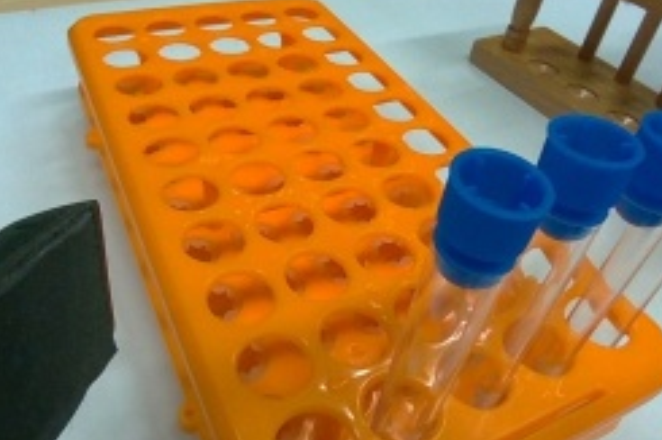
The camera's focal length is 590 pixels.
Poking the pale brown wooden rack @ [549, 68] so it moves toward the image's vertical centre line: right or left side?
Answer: Right.
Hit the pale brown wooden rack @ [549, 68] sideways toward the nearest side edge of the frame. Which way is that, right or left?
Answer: Right.
